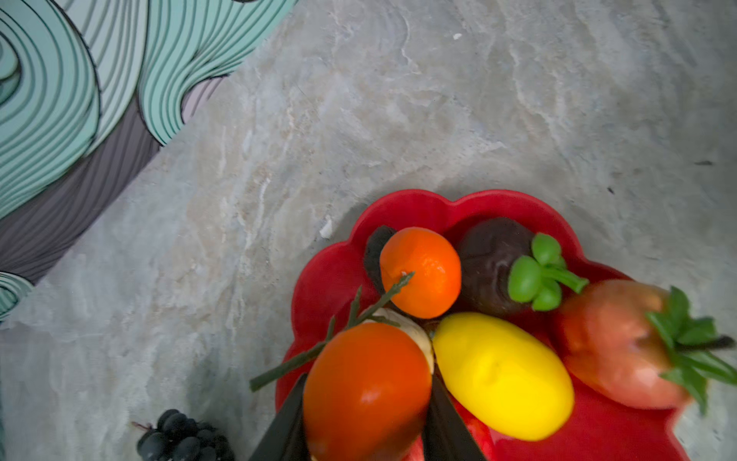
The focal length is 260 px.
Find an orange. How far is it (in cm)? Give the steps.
Location: (418, 250)
Endpoints: (420, 228), (420, 317)
Span in the image = 317 - 228 = 89 px
Actual span ≈ 4.7 cm
Depth = focal length · actual span / span in the image = 260 · 4.7 / 89 = 13.7 cm
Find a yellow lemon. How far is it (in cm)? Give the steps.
Location: (505, 375)
Endpoints: (472, 413), (530, 335)
Span in the image = √((530 - 472)² + (413 - 335)²) = 97 px
Actual span ≈ 5.6 cm
Depth = focal length · actual span / span in the image = 260 · 5.6 / 97 = 15.0 cm
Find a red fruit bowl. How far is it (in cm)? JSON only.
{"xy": [607, 431], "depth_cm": 15.6}
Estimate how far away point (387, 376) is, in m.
0.07
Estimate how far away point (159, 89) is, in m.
0.38
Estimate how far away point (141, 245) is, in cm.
37.8
